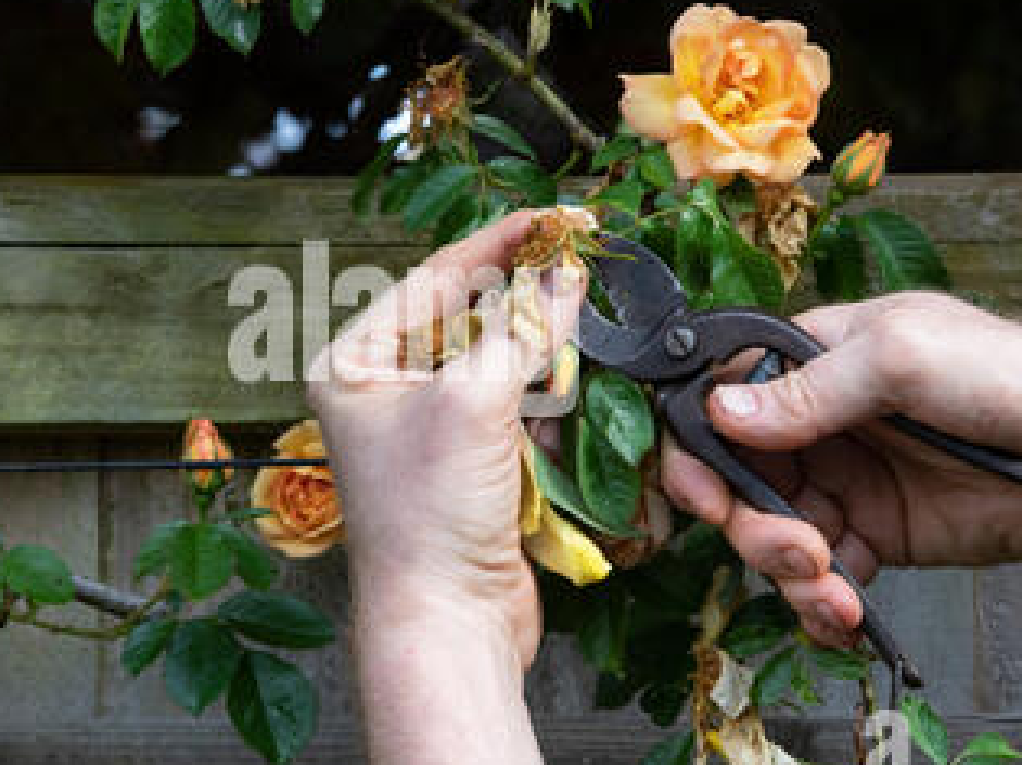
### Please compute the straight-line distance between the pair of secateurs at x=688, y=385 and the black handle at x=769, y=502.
5.2 centimetres or so.

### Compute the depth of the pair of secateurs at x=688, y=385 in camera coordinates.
Looks like 93.4 centimetres.

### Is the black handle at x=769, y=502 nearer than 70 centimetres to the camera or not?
Nope.

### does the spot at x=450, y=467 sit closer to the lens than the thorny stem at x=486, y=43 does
Yep.

